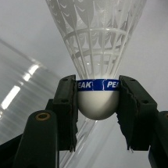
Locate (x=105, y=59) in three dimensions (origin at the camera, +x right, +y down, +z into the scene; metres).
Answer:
(0.012, -0.013, 0.091)

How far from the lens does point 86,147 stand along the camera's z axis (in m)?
0.241

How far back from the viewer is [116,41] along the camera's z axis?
8.8 cm

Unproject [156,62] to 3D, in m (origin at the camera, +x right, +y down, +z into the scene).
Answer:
(0.125, -0.036, 0.293)

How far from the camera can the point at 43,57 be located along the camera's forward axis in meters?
0.271

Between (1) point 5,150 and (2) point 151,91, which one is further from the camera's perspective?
(2) point 151,91

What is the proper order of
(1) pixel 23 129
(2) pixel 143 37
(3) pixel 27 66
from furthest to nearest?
(2) pixel 143 37
(3) pixel 27 66
(1) pixel 23 129

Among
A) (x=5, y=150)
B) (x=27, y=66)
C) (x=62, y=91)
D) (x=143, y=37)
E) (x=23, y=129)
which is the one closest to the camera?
(x=5, y=150)

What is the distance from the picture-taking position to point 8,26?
0.278 metres

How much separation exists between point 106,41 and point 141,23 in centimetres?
25.9

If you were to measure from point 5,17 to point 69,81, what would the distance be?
24.7 centimetres

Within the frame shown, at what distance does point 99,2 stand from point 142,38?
24.8 centimetres

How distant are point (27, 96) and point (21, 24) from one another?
0.124 m

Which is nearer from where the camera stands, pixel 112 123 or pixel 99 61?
pixel 99 61

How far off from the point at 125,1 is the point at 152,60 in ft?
0.770

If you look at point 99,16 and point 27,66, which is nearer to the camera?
point 99,16

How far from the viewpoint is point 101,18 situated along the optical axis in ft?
0.270

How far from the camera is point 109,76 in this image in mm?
95

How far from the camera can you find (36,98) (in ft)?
0.826

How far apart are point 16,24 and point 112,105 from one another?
0.823 ft

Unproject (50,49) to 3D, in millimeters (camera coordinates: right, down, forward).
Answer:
(-55, -56, 276)

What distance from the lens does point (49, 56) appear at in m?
0.272

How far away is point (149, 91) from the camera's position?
10.89 inches
